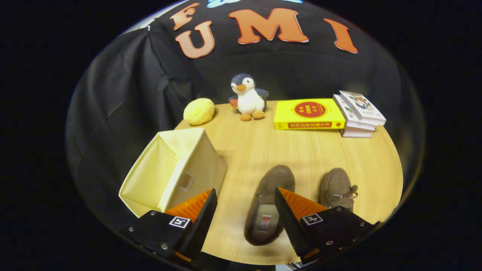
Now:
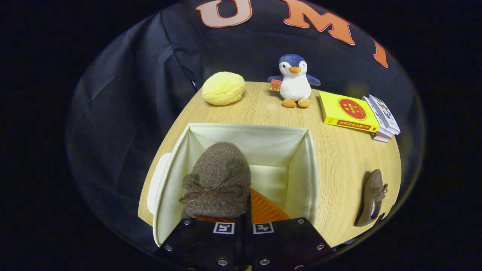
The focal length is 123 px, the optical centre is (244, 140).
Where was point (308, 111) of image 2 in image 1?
[263, 121]
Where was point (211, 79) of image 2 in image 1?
[189, 105]
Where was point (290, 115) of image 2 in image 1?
[245, 127]
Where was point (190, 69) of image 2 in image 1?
[184, 96]
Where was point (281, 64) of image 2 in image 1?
[231, 85]
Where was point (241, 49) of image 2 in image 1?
[217, 76]
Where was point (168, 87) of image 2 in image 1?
[168, 112]
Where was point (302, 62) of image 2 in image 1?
[245, 79]
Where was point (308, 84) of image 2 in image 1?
[259, 97]
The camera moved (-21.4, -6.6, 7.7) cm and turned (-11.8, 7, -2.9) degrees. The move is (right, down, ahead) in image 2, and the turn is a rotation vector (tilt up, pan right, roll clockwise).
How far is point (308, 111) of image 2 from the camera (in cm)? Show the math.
Same point in image 1: (263, 121)
Lens distortion: too large to triangulate
Depth by eye: about 40.9 cm
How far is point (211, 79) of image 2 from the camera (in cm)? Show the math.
Same point in image 1: (189, 105)
Lens distortion: too large to triangulate
Depth by eye: about 38.2 cm
